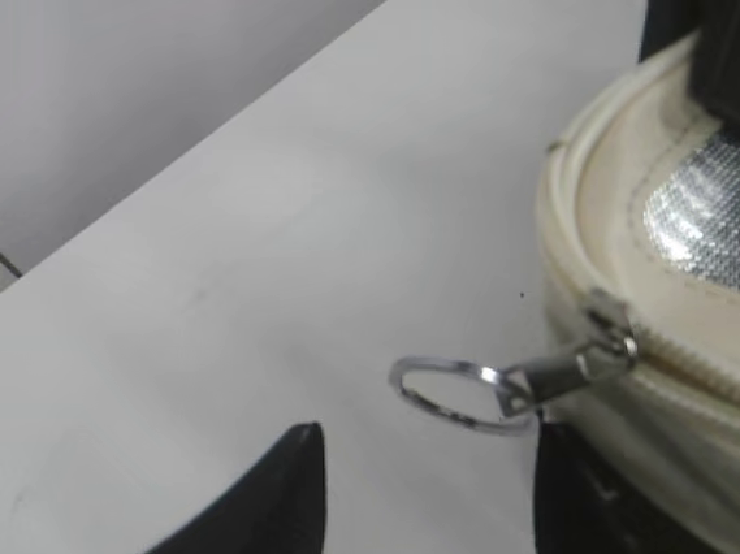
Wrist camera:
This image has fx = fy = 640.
In this wrist-cam shot, is the bag at [702, 327] right of the fingers? (Y/N)
Y
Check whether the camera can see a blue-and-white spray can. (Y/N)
N
